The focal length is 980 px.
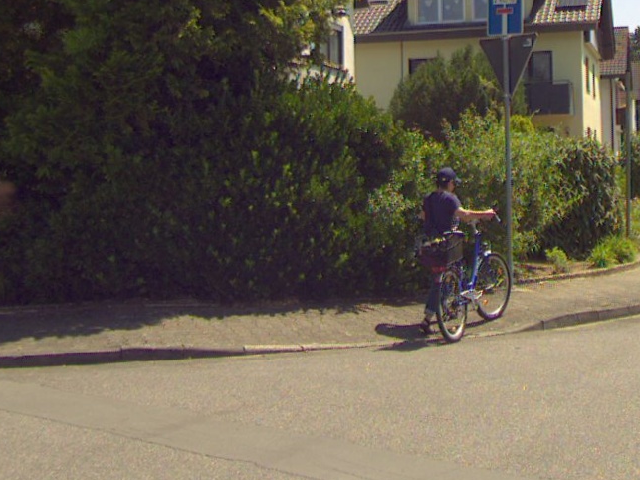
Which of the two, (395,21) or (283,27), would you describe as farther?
(395,21)

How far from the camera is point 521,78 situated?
3517 cm

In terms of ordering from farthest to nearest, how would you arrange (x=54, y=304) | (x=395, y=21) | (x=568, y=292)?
(x=395, y=21)
(x=568, y=292)
(x=54, y=304)

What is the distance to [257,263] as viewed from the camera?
10.1 metres

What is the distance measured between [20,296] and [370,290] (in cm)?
366

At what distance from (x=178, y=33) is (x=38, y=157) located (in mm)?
2156

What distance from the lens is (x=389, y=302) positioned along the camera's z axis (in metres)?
10.3

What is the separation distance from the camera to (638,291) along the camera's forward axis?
36.0 ft

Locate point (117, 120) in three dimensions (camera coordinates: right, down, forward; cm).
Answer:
(-205, -118, 994)

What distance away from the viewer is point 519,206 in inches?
528

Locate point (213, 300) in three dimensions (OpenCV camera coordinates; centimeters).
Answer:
(-107, 57, 1000)

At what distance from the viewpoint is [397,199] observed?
10.7 metres

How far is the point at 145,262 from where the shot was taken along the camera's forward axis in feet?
32.8

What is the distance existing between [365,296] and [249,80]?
2.53 metres

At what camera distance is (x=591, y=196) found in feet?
50.3

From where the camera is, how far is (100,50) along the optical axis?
9870mm

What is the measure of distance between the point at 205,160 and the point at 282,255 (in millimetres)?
1243

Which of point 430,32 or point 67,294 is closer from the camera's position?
point 67,294

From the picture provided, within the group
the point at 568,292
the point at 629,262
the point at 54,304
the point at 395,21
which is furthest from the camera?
the point at 395,21

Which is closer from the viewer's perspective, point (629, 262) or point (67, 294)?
point (67, 294)

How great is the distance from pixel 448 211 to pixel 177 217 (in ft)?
8.86

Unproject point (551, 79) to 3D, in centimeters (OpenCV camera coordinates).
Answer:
(839, -557, 3480)

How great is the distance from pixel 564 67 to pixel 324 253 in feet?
92.2
